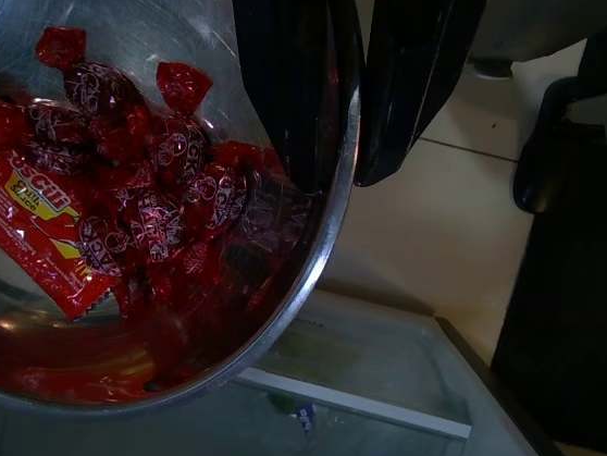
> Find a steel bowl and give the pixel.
[311, 280]
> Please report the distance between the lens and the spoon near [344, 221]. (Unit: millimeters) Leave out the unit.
spoon not visible
